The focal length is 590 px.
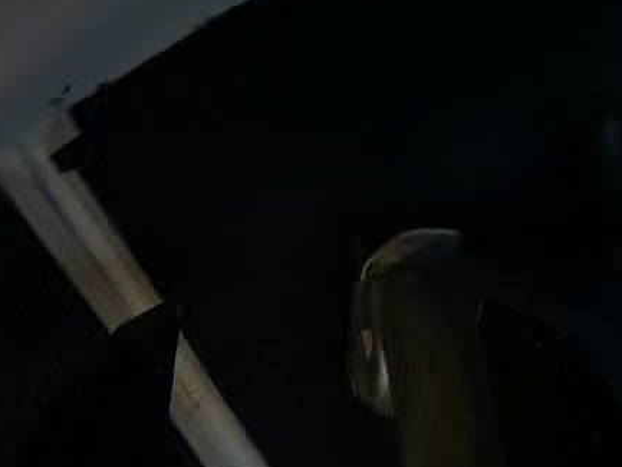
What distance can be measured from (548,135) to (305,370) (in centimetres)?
33.9

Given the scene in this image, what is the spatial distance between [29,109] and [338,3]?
314 mm

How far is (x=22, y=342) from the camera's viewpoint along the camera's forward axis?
1.903 feet

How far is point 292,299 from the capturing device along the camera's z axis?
0.601 meters

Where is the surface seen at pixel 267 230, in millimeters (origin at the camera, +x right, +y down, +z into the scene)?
(-43, -3, 593)

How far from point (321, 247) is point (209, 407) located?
20.6cm

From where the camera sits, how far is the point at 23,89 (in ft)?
1.826

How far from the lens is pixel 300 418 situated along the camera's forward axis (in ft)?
2.013

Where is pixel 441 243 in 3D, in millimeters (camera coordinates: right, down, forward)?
(132, 11, 595)

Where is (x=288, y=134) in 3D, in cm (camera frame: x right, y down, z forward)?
(-2.3, -9.8, 58.4)

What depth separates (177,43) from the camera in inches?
22.27

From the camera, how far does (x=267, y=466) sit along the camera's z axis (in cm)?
61.7

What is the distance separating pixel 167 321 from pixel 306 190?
49.2 cm

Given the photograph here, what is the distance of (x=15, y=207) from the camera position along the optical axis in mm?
565

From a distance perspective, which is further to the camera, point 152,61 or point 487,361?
point 152,61

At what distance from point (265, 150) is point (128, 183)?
13.8 cm

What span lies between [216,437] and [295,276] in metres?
0.193

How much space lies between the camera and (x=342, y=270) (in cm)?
59.9

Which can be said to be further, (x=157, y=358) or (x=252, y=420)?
(x=252, y=420)

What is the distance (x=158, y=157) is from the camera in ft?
1.888

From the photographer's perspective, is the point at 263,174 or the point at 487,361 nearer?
the point at 487,361
